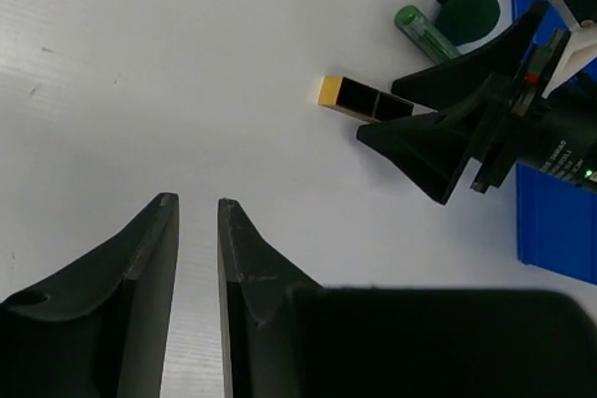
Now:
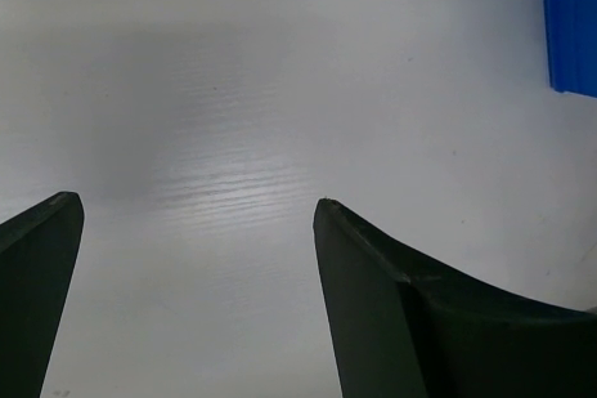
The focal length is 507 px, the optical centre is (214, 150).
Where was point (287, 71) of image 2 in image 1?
[344, 184]
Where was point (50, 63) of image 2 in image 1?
[204, 127]
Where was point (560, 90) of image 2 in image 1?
[525, 263]
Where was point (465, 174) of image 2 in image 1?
hidden
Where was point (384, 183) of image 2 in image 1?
hidden
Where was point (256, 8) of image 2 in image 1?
[335, 135]
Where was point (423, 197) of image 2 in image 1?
hidden
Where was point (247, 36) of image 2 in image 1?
[325, 151]
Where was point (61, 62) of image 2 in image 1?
[210, 129]
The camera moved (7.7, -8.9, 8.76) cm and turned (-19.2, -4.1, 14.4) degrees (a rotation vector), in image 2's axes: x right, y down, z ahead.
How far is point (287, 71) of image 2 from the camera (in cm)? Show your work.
In image 1: (344, 184)
Lens distortion: small
Without the rotation = (344, 184) rotated by (19.2, 4.1, -14.4) degrees = (373, -30)
Shift in y = -30 - 71 = -101 px
Pixels from centre = -30 - 150 = -180 px
Depth = (focal length × move down - pixels from centre × move ahead) / shift = (507 × (-8.9) - (-180) × 8.76) / (-101) = (-4512.3 - (-1576.8)) / (-101) = -2935.5 / (-101) = 29.1 cm
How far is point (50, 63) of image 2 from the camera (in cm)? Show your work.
In image 1: (204, 127)
Lens distortion: small
Without the rotation = (204, 127) rotated by (19.2, 4.1, -14.4) degrees = (213, -52)
Shift in x = 213 - 50 = 163 px
Pixels from centre = 213 - 214 = -1 px
Depth = (focal length × move right - pixels from centre × move ahead) / shift = (507 × 7.7 - (-1) × 8.76) / 163 = (3903.9 - (-8.76)) / 163 = 3912.66 / 163 = 24.0 cm
